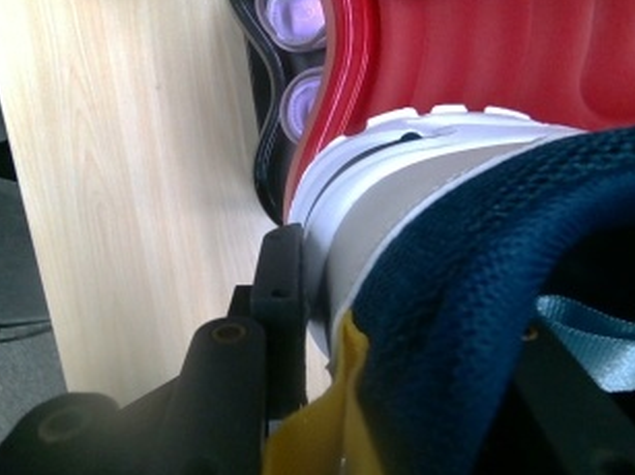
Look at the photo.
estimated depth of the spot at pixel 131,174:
46.2 cm
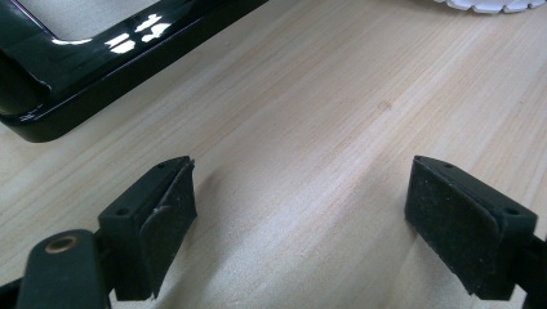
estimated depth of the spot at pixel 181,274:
9.3 cm
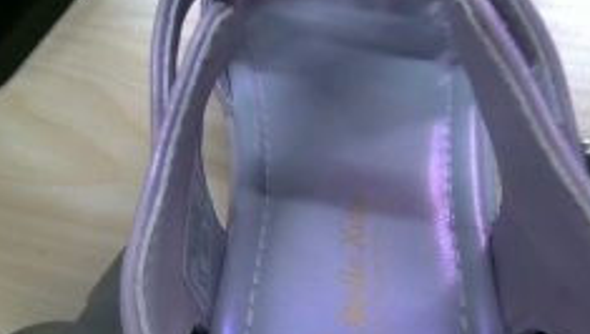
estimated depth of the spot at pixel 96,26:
18.7 cm
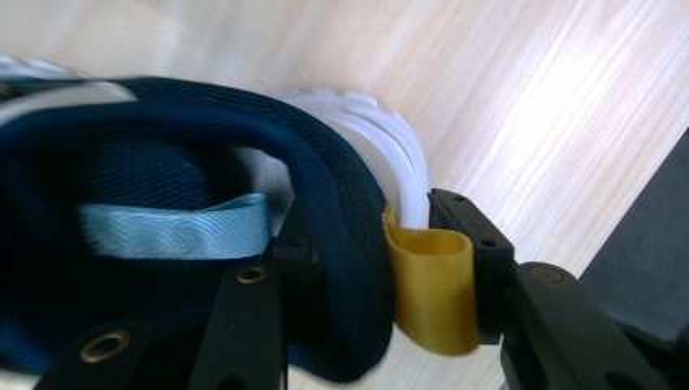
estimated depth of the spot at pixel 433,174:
16.7 cm
